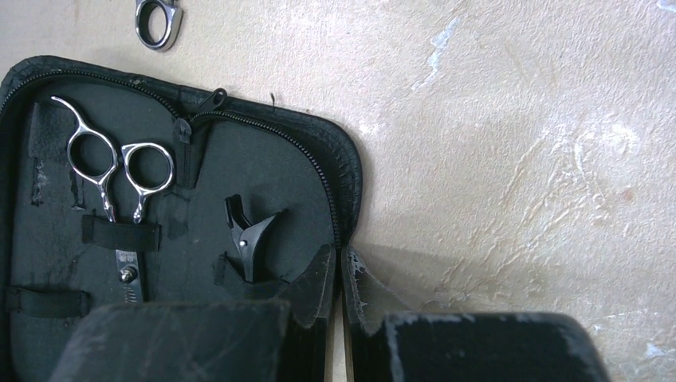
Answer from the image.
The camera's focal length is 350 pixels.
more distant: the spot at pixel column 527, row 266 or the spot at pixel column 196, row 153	the spot at pixel column 196, row 153
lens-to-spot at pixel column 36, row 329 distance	19 centimetres
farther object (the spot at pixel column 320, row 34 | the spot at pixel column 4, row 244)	the spot at pixel column 4, row 244
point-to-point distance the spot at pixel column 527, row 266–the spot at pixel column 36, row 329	25 centimetres
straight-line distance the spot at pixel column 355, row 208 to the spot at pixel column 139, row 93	12 centimetres
